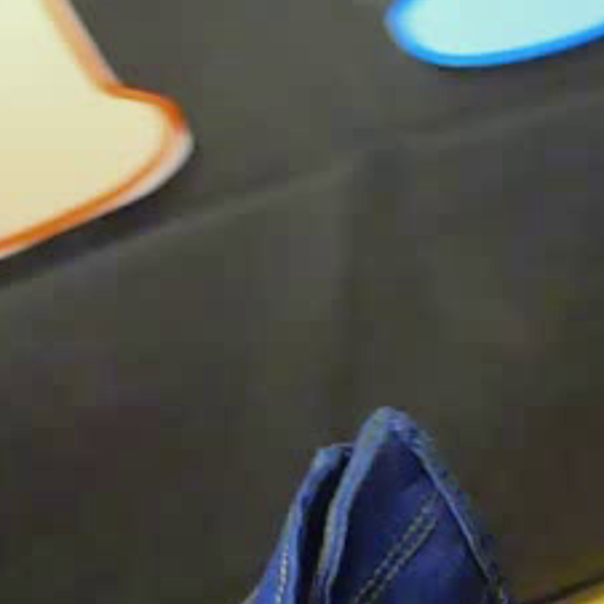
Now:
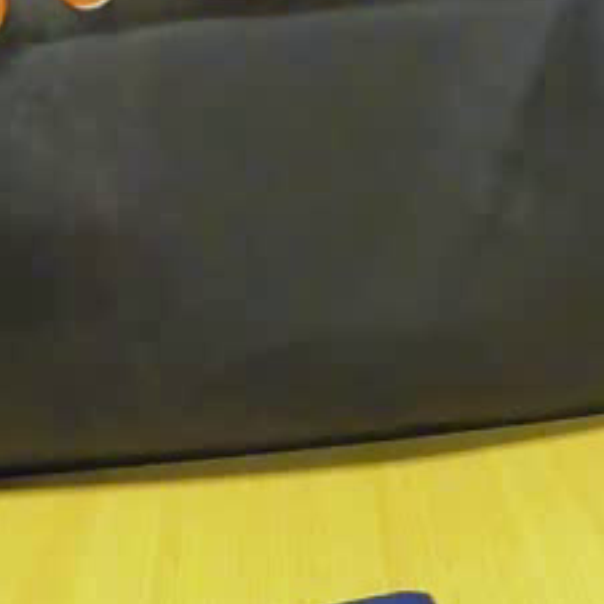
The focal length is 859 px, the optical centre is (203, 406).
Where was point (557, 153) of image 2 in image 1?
[388, 342]
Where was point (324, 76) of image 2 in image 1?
[95, 324]
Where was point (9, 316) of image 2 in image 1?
out of view
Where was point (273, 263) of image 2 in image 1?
[108, 531]
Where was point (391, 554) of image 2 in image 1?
out of view
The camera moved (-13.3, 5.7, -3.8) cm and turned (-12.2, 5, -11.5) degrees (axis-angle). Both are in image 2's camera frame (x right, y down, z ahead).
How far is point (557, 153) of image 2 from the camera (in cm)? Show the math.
Same point in image 1: (388, 342)
Lens distortion: too large to triangulate
Estimated depth: about 44.3 cm
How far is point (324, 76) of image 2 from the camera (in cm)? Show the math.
Same point in image 1: (95, 324)
Lens distortion: too large to triangulate
Estimated depth: about 42.4 cm
